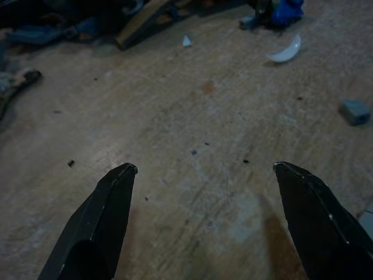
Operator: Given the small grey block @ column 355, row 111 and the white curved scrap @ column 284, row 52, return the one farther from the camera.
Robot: white curved scrap
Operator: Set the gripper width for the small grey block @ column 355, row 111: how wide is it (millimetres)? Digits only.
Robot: 20
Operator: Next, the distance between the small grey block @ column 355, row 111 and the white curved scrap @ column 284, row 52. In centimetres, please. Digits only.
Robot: 8.1
